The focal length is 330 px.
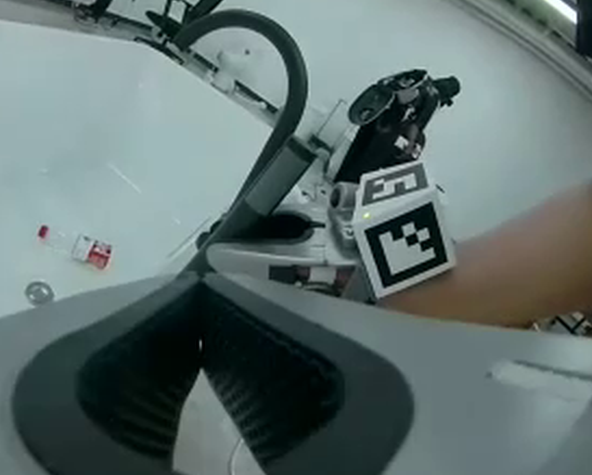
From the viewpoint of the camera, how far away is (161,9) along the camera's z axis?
11.046ft

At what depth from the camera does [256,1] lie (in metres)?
3.35

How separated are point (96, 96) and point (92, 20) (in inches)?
104.12

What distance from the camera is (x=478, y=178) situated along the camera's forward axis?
12.542 feet

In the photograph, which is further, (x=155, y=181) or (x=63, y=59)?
(x=155, y=181)

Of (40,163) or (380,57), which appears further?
(380,57)

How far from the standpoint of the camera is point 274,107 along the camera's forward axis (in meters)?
3.90

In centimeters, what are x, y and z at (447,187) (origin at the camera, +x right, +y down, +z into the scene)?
(178.6, -49.3, 391.2)

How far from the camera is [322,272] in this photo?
28.3cm

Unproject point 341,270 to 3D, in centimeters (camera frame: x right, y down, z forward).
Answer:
(3.6, 2.6, 27.7)

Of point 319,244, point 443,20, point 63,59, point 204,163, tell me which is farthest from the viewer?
point 443,20

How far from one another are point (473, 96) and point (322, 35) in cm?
188.8

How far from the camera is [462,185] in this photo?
12.725ft

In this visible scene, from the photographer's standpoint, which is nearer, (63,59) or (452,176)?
(63,59)

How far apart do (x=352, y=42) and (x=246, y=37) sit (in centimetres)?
134.5

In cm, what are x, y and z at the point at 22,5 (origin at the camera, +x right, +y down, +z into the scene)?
(-226.5, -185.2, 160.1)

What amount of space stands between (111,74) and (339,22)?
11.146 ft

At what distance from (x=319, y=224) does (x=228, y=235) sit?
8.2cm

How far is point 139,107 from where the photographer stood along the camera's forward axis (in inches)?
39.95

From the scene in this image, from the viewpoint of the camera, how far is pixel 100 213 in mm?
870

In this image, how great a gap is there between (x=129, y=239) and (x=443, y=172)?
3.76 meters

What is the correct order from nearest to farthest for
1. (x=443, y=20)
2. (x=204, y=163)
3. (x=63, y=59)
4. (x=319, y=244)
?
(x=319, y=244), (x=63, y=59), (x=204, y=163), (x=443, y=20)

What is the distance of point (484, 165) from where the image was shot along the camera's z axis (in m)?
3.75
